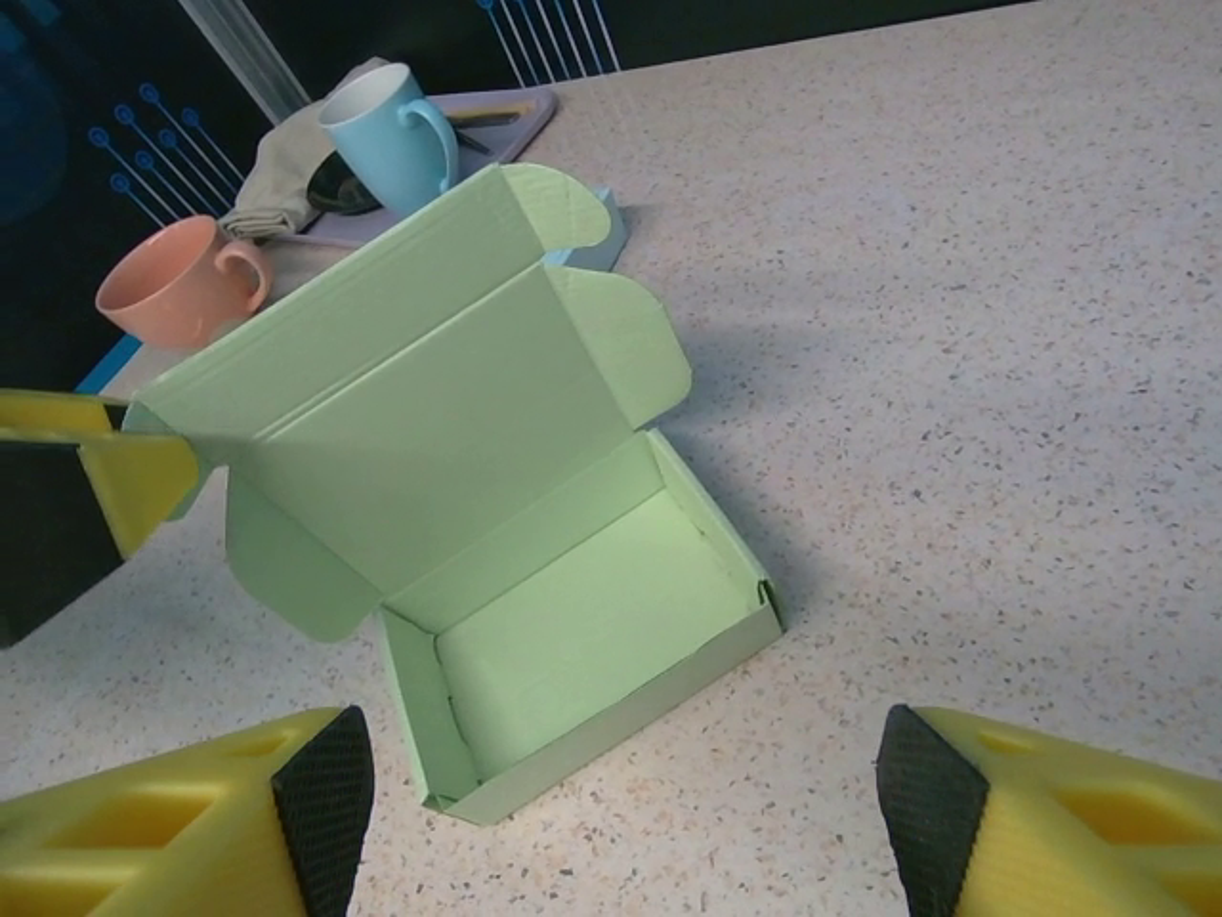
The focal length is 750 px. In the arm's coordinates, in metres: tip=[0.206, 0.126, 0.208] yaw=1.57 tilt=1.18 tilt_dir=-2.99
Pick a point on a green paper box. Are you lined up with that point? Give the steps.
Green paper box: pixel (447, 472)
Spot straight below the gripper: below the image
Offset right in the image ≈ -0.119 m
Offset up in the image ≈ 0.165 m
Image right, in the arm's axes = (cos(yaw), sin(yaw)) = (cos(1.57), sin(1.57)) = (0.001, 1.000)
Image up, in the arm's axes = (-sin(yaw), cos(yaw)) = (-1.000, 0.001)
Move = offset right × image right + offset up × image up = -0.119 × (0.001, 1.000) + 0.165 × (-1.000, 0.001) = (-0.165, -0.119) m
Target = tip + move = (0.206, 0.126) + (-0.165, -0.119) = (0.041, 0.007) m
Distance to move = √((-0.165)² + (-0.119)²) = 0.203 m
Lined up (within 0.02 m)? 0.203 ≥ 0.02, so no
